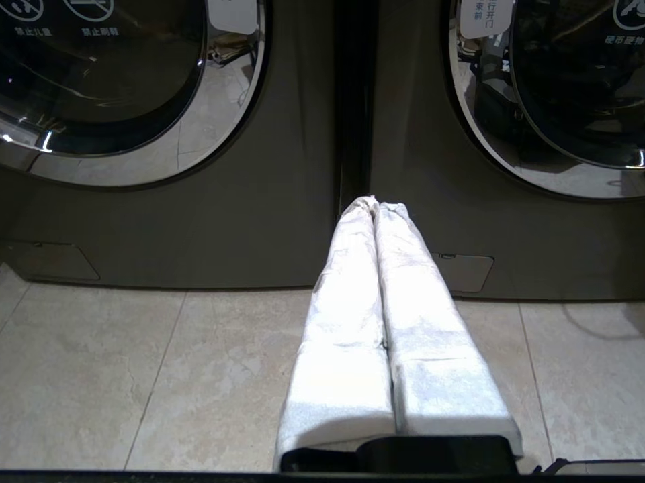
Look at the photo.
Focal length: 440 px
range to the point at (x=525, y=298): 85.3 cm
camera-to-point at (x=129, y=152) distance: 62.2 cm
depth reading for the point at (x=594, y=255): 74.3 cm
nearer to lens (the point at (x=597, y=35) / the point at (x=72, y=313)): The point at (x=597, y=35)
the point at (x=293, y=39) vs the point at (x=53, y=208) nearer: The point at (x=293, y=39)
